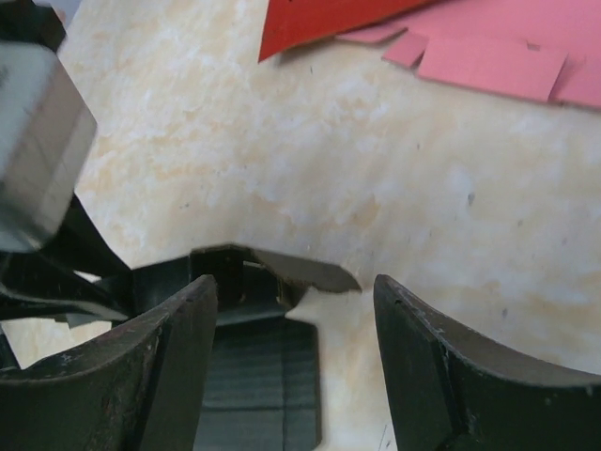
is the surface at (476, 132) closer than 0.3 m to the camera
Yes
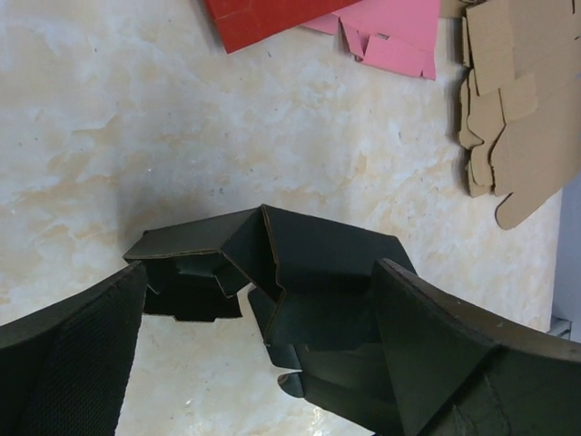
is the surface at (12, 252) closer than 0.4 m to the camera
Yes
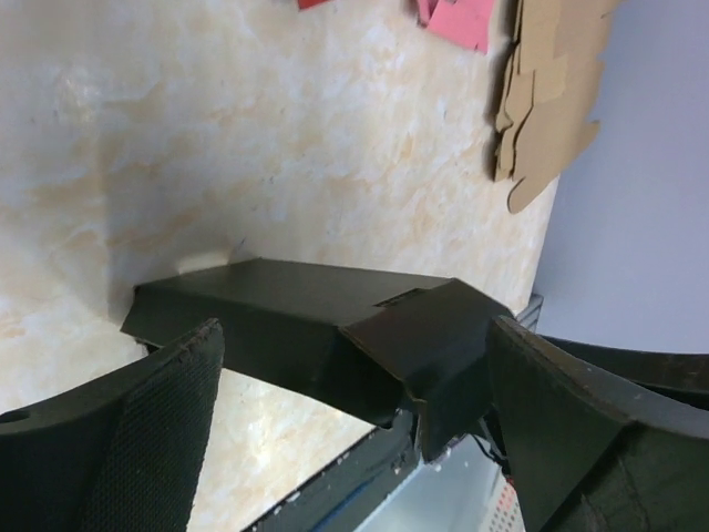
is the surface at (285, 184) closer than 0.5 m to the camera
Yes
